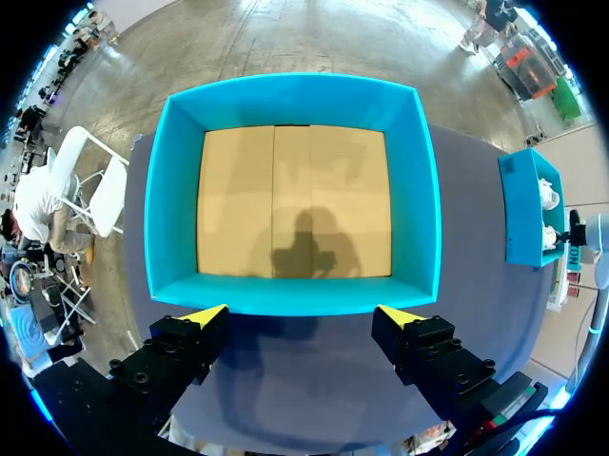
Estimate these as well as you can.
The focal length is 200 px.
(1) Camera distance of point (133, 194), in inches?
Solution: 13.4 in
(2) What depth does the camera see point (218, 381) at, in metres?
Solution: 0.342 m
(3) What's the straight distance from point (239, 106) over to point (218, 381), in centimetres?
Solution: 56.3 cm
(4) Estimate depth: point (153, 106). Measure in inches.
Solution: 42.0 in
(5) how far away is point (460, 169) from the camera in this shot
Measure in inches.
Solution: 13.5 in
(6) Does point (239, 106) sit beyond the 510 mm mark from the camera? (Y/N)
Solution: N
